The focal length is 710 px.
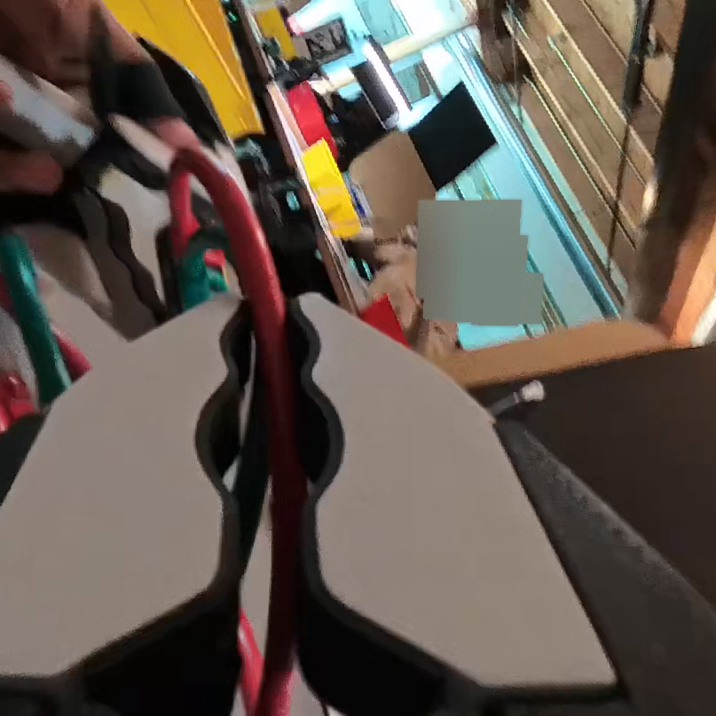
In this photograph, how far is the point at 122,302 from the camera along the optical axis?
266 millimetres

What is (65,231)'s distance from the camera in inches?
10.48

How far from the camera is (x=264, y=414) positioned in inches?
4.72

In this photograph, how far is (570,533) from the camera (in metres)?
0.09

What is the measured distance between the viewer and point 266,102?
7.825ft

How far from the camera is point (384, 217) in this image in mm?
2313

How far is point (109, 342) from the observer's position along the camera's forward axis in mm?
360

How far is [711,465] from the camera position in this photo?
56.2cm
